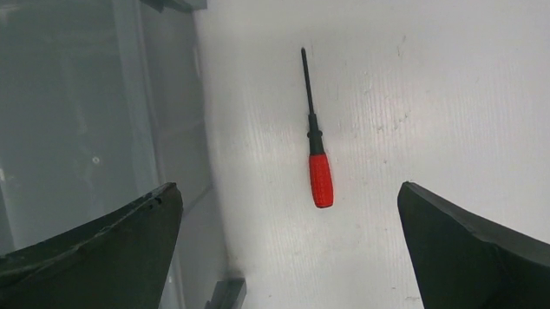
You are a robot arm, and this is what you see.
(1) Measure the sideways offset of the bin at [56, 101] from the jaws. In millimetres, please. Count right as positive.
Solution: -259
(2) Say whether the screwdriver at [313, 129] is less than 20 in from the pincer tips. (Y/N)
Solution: Y
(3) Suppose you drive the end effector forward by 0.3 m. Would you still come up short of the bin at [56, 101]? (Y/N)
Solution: N
